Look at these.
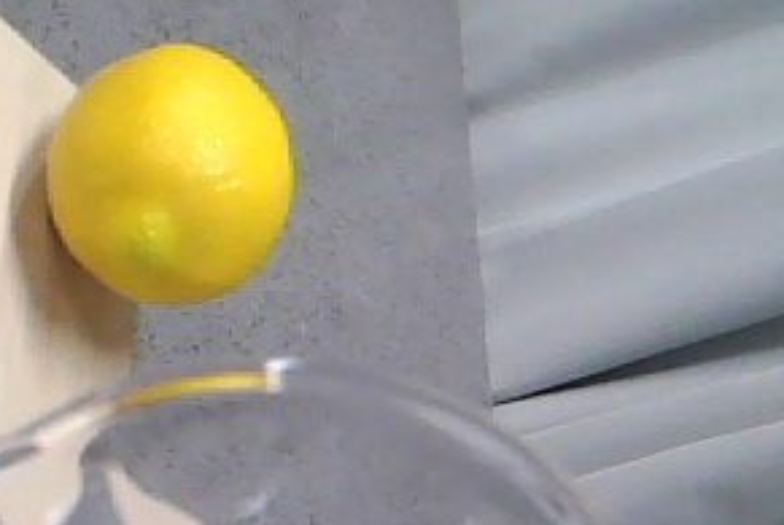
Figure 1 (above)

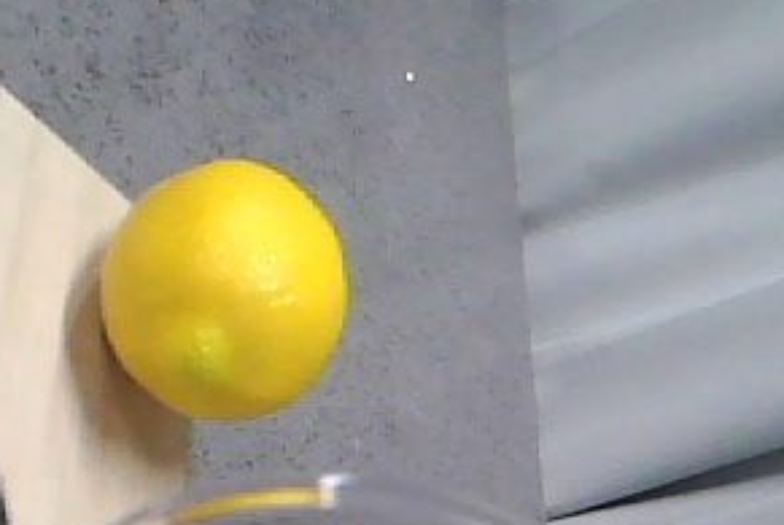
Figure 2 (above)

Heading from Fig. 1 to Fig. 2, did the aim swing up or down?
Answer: up
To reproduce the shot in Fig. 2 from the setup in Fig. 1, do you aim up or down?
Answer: up
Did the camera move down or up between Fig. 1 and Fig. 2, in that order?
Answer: up
